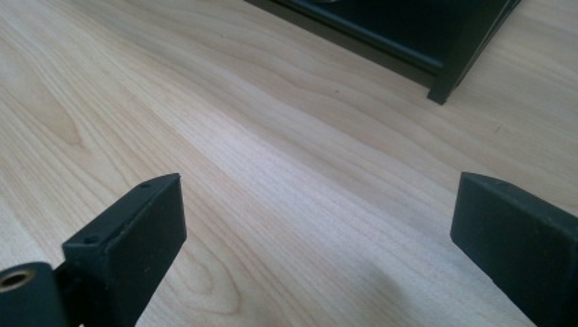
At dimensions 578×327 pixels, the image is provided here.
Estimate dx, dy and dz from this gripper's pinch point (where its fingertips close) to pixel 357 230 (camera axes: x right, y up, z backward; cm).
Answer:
(3.1, -3.2, -5.6)

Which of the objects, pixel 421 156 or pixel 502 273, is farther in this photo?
pixel 421 156

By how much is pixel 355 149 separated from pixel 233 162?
8.1cm

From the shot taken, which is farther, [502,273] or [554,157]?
[554,157]

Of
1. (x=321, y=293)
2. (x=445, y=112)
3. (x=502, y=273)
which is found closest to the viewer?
(x=502, y=273)

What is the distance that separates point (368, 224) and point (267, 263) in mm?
61

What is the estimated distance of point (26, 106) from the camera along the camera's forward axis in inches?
8.83

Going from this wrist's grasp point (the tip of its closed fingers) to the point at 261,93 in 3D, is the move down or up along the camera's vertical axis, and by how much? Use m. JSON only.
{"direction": "up", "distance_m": 0.061}

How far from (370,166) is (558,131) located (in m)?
0.136

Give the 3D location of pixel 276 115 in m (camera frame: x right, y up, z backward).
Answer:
(-0.009, 0.035, -0.218)

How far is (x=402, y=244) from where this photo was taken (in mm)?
164

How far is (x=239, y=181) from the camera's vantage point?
0.187 m

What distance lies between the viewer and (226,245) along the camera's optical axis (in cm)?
16.5

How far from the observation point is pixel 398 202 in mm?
178

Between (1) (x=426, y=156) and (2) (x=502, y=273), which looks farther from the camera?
(1) (x=426, y=156)

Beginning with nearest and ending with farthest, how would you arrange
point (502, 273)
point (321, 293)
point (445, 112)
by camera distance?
point (502, 273)
point (321, 293)
point (445, 112)

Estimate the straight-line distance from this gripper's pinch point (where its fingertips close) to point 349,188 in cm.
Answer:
7.7

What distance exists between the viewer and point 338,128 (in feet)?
0.691

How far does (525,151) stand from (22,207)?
320 mm

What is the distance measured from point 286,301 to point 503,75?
23.5cm

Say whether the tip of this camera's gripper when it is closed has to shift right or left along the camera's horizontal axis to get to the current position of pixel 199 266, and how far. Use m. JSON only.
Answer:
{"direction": "left", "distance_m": 0.056}

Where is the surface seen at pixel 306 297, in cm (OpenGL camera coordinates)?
(0.9, -6.9, -15.1)

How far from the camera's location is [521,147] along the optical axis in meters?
0.197

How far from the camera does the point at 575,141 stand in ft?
0.648

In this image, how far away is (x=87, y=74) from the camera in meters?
0.243

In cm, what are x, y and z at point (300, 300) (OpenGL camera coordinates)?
(0.6, -7.0, -15.1)

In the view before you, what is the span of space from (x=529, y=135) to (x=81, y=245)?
0.832 ft
